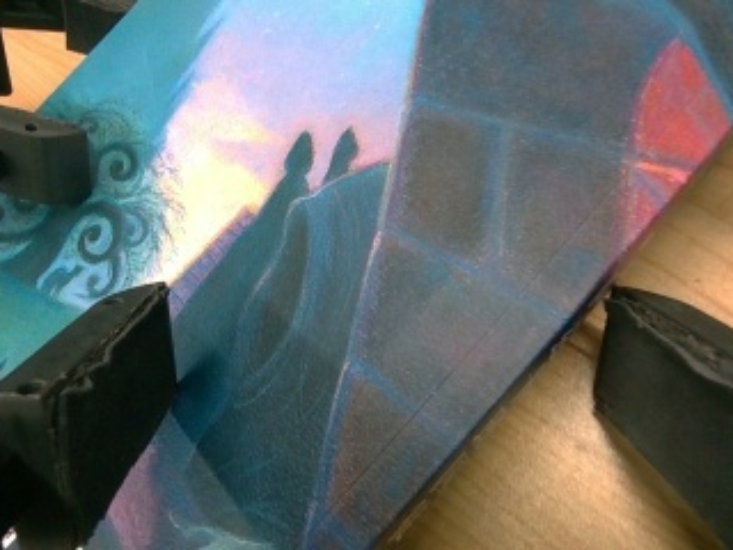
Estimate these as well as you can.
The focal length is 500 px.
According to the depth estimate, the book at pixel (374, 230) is 89 millimetres from the camera.
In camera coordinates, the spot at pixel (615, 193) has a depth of 83 millimetres.
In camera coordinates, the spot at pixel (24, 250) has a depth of 134 millimetres.
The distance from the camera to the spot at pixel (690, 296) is 108 millimetres.
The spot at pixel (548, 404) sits 108 millimetres from the camera.
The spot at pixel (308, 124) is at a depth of 120 millimetres.
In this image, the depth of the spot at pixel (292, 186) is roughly 114 millimetres.
